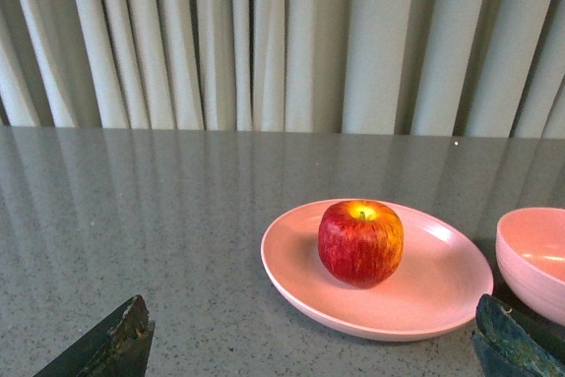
Placing a thin print of this photo face down on a lightbox and looking down through the paper, which side would the plate at (437,282) appear on: left or right? Answer: Left.
Suppose the lens faces north horizontally: is the plate at (437,282) more to the east or west of the image centre? Answer: East.
